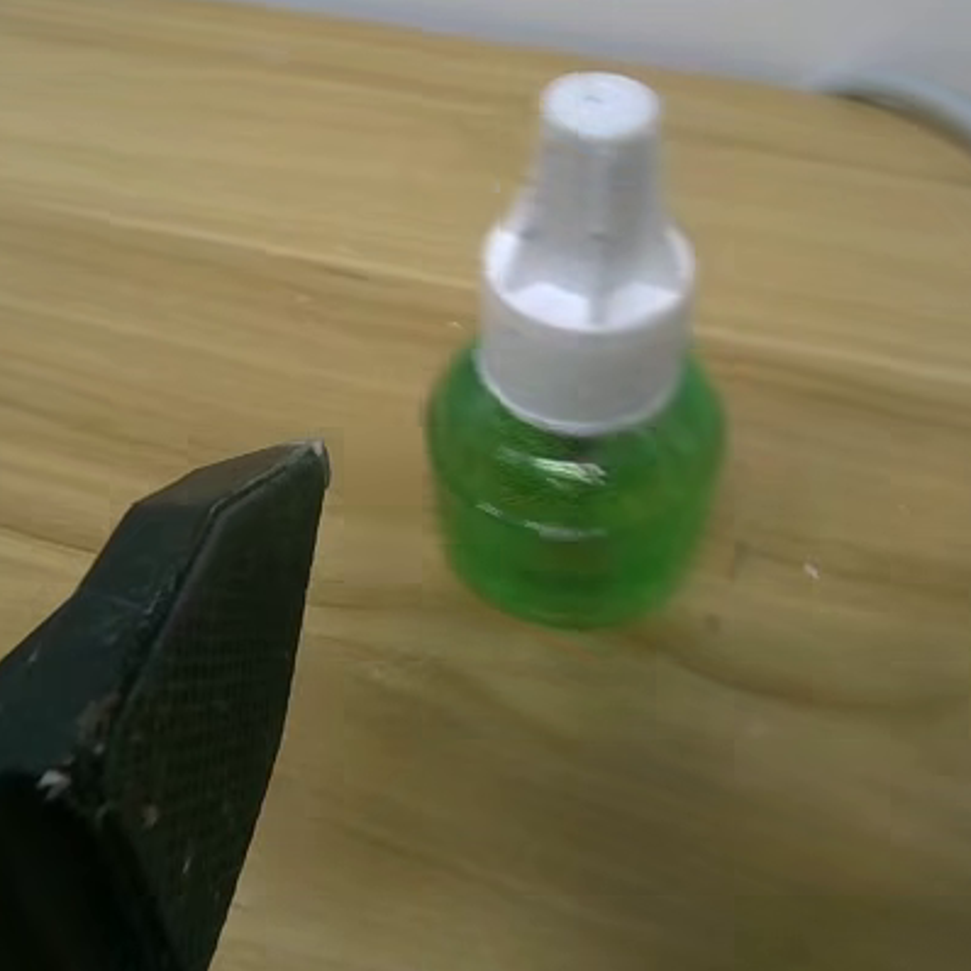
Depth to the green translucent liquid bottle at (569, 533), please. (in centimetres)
12.8cm.

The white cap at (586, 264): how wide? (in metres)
0.024m.

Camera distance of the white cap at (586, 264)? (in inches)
4.0in.

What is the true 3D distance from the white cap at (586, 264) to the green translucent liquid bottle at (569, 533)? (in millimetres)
42mm.

